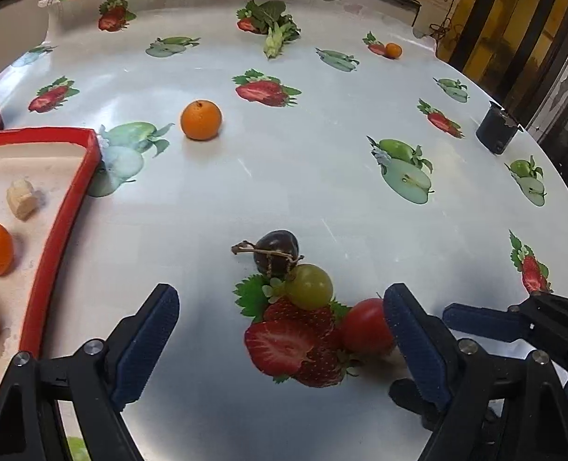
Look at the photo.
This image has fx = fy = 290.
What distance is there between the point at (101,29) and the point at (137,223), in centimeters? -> 45.8
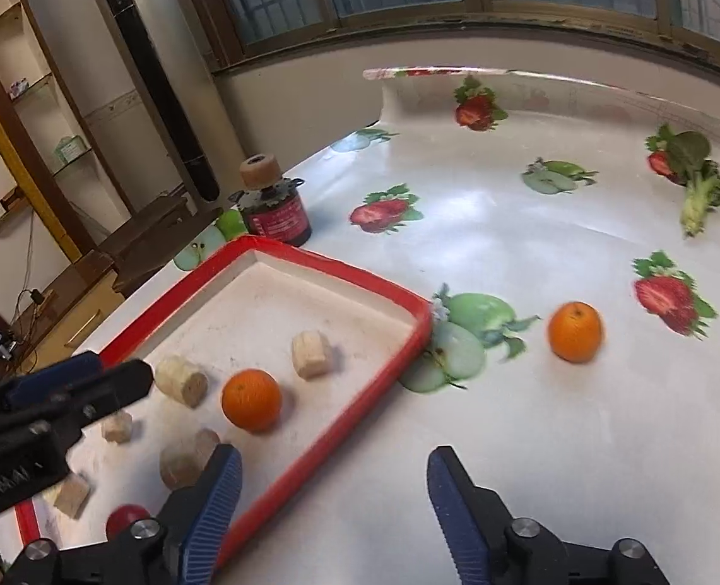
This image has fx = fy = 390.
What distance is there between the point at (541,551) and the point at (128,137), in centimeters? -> 230.1
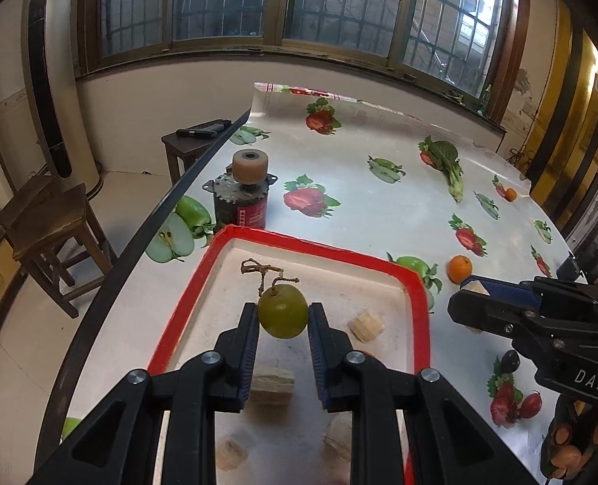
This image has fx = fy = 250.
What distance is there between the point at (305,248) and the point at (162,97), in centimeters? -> 150.1
